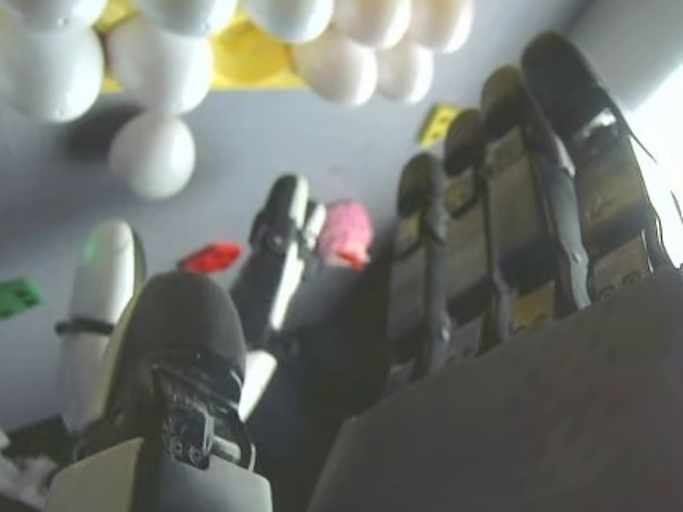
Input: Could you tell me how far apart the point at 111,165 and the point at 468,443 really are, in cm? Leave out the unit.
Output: 27.2
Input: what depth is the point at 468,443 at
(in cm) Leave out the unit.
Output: 6.9
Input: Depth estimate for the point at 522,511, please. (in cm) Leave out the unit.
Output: 5.9
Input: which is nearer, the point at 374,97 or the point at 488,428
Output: point at 488,428
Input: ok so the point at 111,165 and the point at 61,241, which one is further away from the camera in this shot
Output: point at 61,241
